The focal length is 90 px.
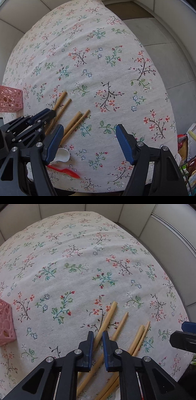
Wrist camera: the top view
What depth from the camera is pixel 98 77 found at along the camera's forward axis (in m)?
0.178

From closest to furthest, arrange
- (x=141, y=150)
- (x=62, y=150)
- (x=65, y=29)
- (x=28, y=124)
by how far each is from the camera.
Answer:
1. (x=141, y=150)
2. (x=28, y=124)
3. (x=62, y=150)
4. (x=65, y=29)

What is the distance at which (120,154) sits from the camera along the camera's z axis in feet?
0.490

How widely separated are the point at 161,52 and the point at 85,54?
54.0 centimetres

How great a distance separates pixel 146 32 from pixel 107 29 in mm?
538

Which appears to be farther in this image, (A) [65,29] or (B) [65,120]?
(A) [65,29]

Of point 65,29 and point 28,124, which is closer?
point 28,124

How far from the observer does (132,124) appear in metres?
0.152

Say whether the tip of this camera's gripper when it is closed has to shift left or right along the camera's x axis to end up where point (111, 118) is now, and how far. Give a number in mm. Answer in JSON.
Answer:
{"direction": "right", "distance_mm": 35}

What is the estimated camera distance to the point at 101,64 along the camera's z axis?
18.0 cm

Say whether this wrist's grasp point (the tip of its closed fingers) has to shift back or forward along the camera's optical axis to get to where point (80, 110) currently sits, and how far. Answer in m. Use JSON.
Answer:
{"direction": "forward", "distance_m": 0.053}

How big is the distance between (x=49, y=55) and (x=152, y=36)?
66.3 cm

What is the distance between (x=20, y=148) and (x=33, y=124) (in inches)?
2.41

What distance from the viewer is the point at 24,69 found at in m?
0.265

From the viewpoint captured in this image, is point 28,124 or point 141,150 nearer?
point 141,150

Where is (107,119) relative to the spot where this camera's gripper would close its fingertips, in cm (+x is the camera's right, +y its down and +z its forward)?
(2.7, -0.4, 3.8)

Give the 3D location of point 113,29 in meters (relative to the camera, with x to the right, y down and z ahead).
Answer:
(0.041, -0.169, 0.182)

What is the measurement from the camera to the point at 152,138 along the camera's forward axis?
138 millimetres

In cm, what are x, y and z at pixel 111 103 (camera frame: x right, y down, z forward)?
(2.4, 1.1, 16.7)

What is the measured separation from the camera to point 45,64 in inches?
8.81

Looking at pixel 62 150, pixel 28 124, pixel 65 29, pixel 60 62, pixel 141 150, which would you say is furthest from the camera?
pixel 65 29

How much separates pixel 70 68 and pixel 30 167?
375mm

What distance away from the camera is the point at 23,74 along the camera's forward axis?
25.9cm

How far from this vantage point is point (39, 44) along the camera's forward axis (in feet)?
0.854

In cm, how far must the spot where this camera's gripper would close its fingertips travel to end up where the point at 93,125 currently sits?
4.4

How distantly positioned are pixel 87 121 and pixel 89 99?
42 mm

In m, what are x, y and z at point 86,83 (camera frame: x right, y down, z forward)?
(-0.022, -0.030, 0.183)
